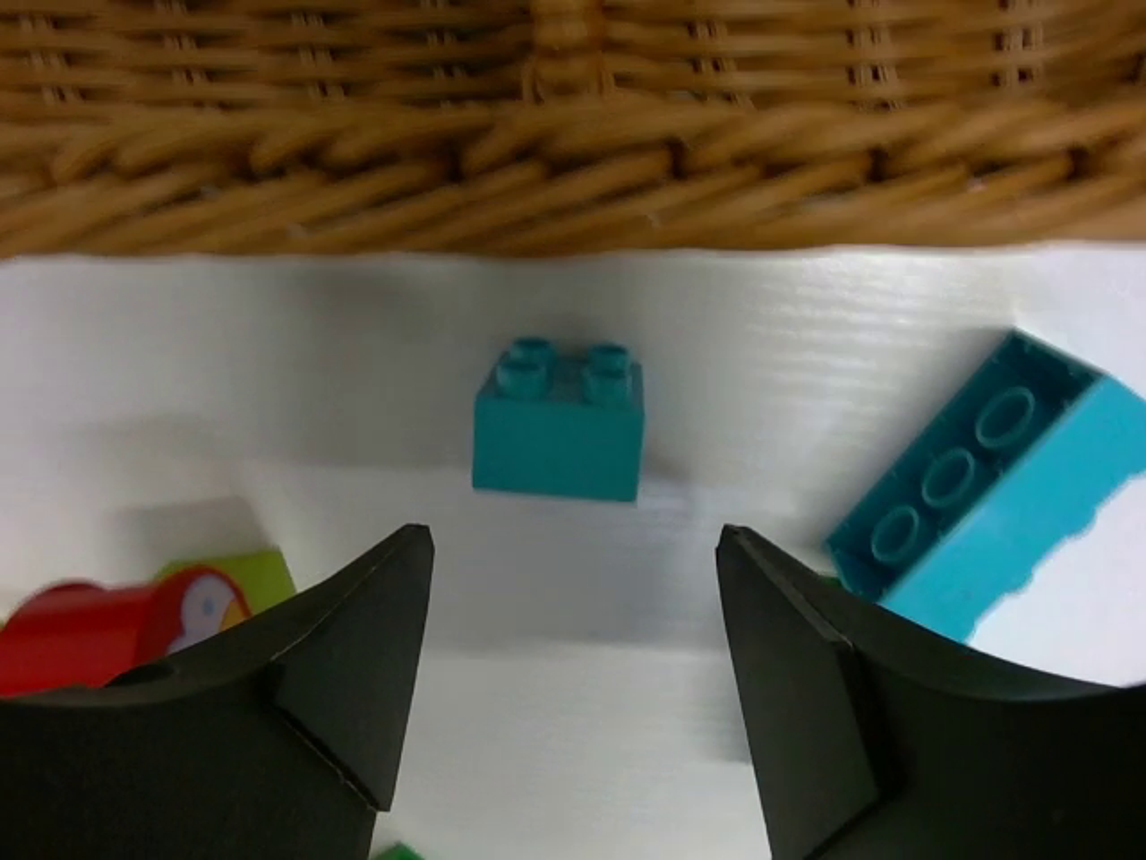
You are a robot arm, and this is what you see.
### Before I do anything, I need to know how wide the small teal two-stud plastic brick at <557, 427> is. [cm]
3.1cm

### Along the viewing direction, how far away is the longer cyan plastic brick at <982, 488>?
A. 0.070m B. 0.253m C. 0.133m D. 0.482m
C.

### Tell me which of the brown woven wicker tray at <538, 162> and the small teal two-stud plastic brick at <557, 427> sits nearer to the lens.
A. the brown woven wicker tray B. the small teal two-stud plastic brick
A.

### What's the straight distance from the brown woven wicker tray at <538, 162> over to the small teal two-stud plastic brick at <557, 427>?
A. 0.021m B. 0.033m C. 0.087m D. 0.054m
D.

